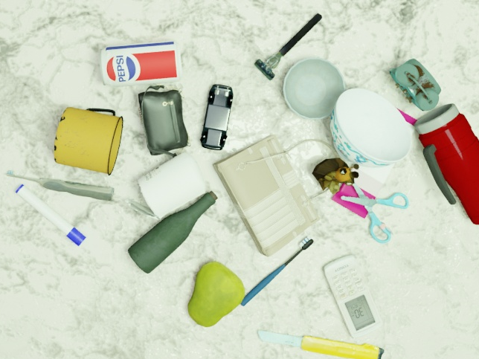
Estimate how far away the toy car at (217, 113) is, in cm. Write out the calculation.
Edges: (223, 84), (211, 149)
Physical size across the line of sight ~ 11.3 cm
Size in the image = sqrt((223 - 211)**2 + (149 - 84)**2) = 66 px
Focal length ~ 680 px
Distance = focal length * physical size / size in the image = 680 * 11.3 / 66 = 116.4 cm
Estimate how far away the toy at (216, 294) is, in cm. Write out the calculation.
Edges: (189, 316), (234, 272)
Physical size across the line of sight ~ 10.6 cm
Size in the image = sqrt((234 - 189)**2 + (316 - 272)**2) = 63 px
Distance = focal length * physical size / size in the image = 680 * 10.6 / 63 = 114.4 cm
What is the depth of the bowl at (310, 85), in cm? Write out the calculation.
Edges: (282, 88), (345, 88)
Physical size across the line of sight ~ 10.9 cm
Size in the image = 345 - 282 = 63 px
Distance = focal length * physical size / size in the image = 680 * 10.9 / 63 = 117.7 cm
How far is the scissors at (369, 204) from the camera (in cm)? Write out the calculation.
Edges: (340, 197), (408, 206)
Physical size across the line of sight ~ 11.8 cm
Size in the image = sqrt((408 - 340)**2 + (206 - 197)**2) = 69 px
Distance = focal length * physical size / size in the image = 680 * 11.8 / 69 = 116.3 cm
